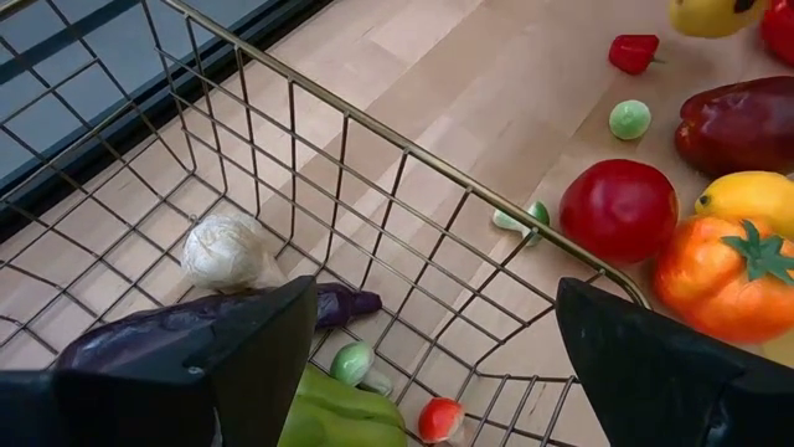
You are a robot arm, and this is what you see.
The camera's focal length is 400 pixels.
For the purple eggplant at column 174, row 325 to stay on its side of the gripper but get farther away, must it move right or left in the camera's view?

Left

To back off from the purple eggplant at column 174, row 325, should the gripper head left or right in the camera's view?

Right

